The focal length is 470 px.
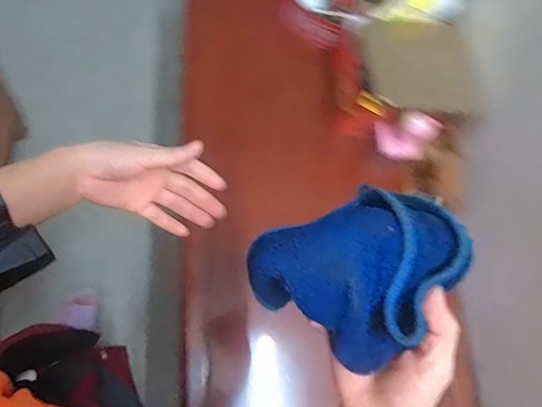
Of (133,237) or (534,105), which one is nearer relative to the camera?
(534,105)

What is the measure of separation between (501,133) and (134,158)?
0.577 meters

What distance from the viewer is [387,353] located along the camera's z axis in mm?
325

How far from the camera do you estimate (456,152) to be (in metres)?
0.813

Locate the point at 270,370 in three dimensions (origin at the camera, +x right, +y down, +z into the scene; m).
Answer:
(-0.013, 0.819, 2.353)

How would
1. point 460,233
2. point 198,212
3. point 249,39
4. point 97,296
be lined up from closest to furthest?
1. point 460,233
2. point 198,212
3. point 249,39
4. point 97,296

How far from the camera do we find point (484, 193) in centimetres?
76.2

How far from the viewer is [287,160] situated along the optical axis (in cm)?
94.1

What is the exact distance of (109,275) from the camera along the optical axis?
4.052 ft

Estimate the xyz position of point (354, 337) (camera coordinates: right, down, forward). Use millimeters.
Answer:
(52, 85, 313)

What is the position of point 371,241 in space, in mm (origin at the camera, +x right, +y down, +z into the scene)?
(60, 22, 296)

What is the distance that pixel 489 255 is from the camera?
0.735 m

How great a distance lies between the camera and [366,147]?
0.954 meters

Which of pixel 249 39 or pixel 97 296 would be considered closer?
pixel 249 39

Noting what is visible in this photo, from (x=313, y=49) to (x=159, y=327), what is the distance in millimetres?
773

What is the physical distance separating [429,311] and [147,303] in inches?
41.42

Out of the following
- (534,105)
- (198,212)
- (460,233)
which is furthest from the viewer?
(534,105)

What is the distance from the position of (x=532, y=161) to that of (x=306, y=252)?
53.8 centimetres

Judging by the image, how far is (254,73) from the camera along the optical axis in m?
0.915

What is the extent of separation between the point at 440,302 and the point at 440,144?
58.1 cm

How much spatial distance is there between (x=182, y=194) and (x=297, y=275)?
215 millimetres

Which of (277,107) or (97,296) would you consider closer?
(277,107)

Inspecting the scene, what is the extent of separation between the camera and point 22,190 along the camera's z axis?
37.7 cm
